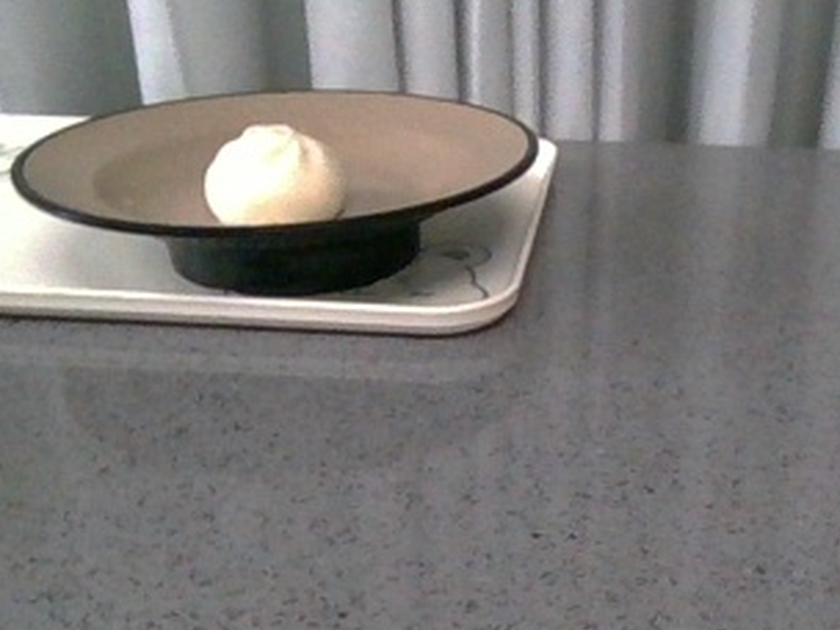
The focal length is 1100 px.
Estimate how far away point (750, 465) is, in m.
0.359
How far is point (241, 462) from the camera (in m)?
0.353
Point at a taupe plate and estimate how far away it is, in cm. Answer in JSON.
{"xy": [418, 156], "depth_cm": 55.0}
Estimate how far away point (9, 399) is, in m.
0.388
